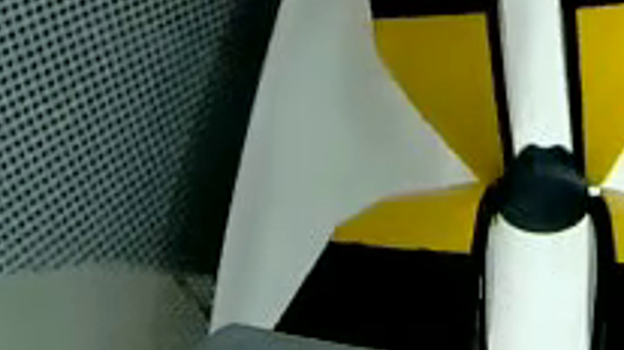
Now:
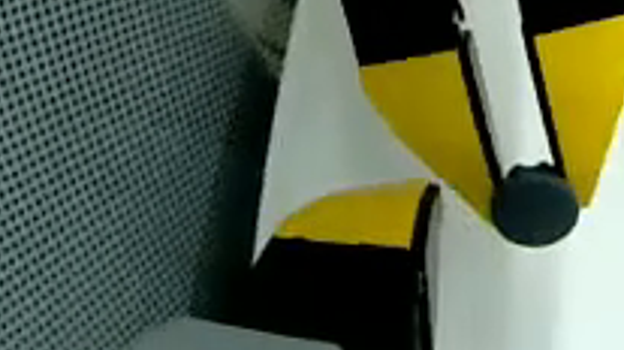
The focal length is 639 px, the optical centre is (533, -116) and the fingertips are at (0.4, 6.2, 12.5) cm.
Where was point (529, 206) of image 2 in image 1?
[539, 192]
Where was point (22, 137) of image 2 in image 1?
[9, 41]
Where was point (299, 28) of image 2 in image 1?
out of view
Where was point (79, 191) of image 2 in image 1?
[67, 96]
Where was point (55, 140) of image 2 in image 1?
[46, 43]
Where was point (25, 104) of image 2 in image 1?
[14, 6]
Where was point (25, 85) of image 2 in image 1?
out of view
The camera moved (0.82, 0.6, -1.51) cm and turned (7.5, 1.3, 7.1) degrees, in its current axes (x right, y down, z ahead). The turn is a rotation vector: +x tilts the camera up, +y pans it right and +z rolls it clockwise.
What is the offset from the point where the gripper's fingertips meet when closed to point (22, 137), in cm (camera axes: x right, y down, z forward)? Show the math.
Match in image 1: (9, 41)
Lens distortion: too large to triangulate
Depth by eye ≈ 14.4 cm
Right of the camera ≈ -16.3 cm
Down from the camera ≈ 8.1 cm
Offset = (right, down, depth) - fingertips = (-16.3, 8.1, 14.4) - (0.4, 6.2, 12.5) = (-16.7, 1.9, 1.9) cm
Would the fingertips close on that exact spot? no
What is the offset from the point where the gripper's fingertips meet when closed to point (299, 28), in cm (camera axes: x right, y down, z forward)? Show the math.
Match in image 1: out of view, so can't triangulate
Depth by eye ≈ 23.6 cm
Right of the camera ≈ -9.2 cm
Down from the camera ≈ 5.7 cm
Offset = (right, down, depth) - fingertips = (-9.2, 5.7, 23.6) - (0.4, 6.2, 12.5) = (-9.6, -0.5, 11.1) cm
Would the fingertips close on that exact spot? no
